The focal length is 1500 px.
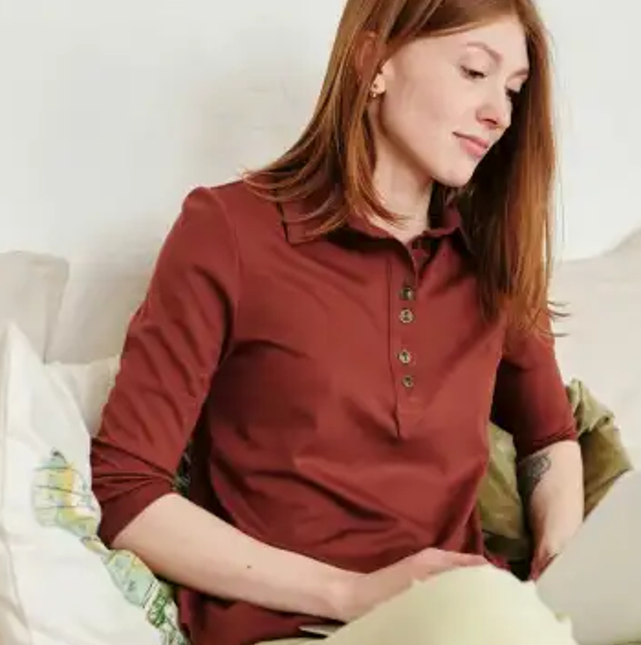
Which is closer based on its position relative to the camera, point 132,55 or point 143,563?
point 143,563

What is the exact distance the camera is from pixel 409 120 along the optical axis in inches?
52.5

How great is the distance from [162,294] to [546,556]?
16.8 inches

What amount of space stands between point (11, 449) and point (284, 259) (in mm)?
316

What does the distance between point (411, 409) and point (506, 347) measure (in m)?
0.18

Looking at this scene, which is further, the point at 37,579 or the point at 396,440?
the point at 396,440

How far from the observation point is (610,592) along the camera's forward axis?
42.6 inches

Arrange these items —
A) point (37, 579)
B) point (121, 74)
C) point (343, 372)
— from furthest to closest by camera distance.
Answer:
point (121, 74) > point (343, 372) > point (37, 579)

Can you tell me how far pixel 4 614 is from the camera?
107cm

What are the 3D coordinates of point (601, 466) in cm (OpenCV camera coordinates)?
(29, 15, 152)

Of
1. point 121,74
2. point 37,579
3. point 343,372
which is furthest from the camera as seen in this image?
point 121,74

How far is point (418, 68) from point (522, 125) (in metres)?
0.14

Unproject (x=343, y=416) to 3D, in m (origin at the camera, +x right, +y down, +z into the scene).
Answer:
(0.02, 0.08, 1.28)

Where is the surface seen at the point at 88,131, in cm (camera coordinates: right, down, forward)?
(-23, -19, 150)

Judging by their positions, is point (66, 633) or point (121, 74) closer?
point (66, 633)

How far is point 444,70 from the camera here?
1.32 m

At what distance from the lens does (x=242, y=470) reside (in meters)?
1.28

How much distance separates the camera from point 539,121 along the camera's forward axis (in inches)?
55.0

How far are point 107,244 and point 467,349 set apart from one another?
39 centimetres

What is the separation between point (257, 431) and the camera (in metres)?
1.28

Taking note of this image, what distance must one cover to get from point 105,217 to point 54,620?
535 mm

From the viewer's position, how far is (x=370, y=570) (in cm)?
127

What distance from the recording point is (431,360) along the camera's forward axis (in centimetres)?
133
